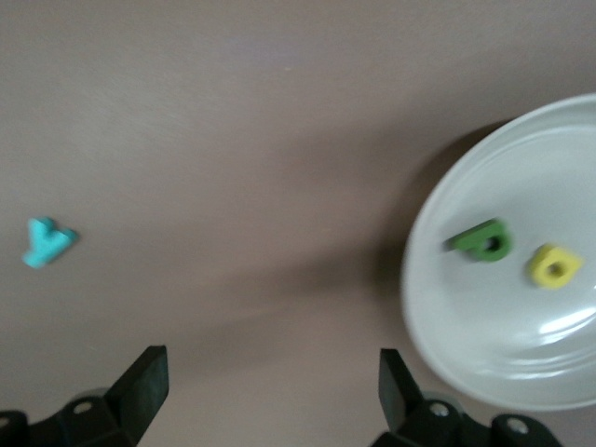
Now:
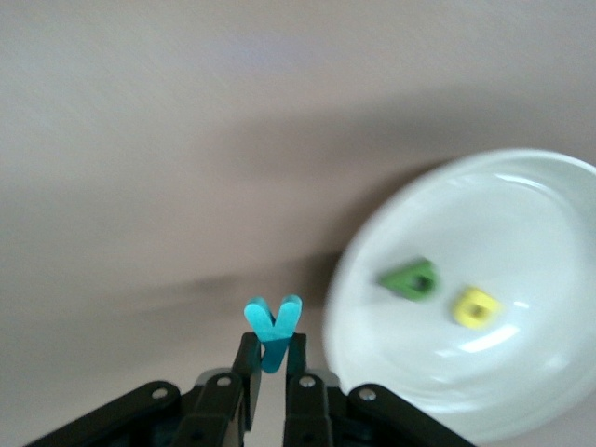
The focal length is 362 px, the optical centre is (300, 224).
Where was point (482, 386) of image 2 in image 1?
[575, 352]
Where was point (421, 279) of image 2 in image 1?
[493, 240]
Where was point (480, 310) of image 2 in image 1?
[561, 268]
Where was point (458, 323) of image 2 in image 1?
[538, 284]
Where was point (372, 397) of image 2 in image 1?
on the gripper
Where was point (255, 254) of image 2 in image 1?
[326, 232]
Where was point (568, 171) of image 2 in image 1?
out of view
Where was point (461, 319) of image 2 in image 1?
[541, 280]
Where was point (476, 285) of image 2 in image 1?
[552, 242]
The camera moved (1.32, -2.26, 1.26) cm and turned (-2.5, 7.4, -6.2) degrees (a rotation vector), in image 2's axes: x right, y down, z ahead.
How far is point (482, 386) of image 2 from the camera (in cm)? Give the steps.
Same point in image 1: (575, 352)
Lens distortion: small
Without the rotation = (575, 352) rotated by (2.5, -7.4, 6.2) degrees = (492, 349)
Parallax in y = 349 - 386 = -37 px
Pixels from centre = 349 - 224 = 125 px
Depth = (focal length * move down - pixels from centre * move ahead) / parallax = (362 * (-2.26) - 125 * 1.26) / (-37) = (-818.12 - 157.5) / (-37) = -975.62 / (-37) = 26.4 cm
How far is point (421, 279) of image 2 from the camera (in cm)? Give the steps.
Same point in image 1: (493, 240)
Lens distortion: small
Without the rotation = (493, 240) rotated by (2.5, -7.4, 6.2) degrees = (434, 241)
Parallax in y = 241 - 279 = -38 px
Pixels from centre = 241 - 224 = 17 px
Depth = (focal length * move down - pixels from centre * move ahead) / parallax = (362 * (-2.26) - 17 * 1.26) / (-38) = (-818.12 - 21.42) / (-38) = -839.54 / (-38) = 22.1 cm
